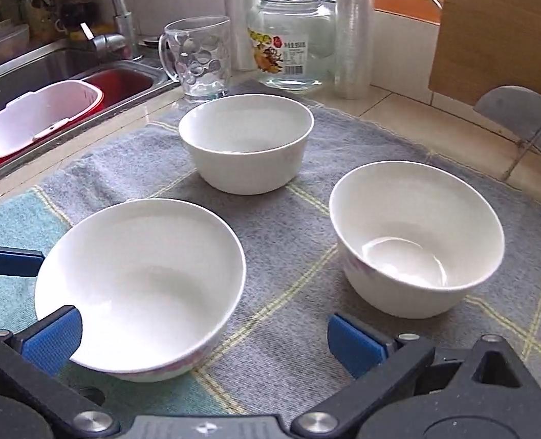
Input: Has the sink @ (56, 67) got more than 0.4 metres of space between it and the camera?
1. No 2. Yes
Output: 2
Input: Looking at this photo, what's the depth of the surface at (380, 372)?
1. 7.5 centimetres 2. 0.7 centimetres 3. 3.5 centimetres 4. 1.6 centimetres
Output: 1
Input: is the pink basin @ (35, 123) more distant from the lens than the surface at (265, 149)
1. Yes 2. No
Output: 1
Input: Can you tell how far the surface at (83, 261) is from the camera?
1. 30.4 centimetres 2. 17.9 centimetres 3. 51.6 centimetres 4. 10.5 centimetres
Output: 2
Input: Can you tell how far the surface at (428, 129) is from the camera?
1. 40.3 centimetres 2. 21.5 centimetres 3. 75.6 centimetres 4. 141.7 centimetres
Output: 1
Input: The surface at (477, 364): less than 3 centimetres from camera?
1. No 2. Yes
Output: 1
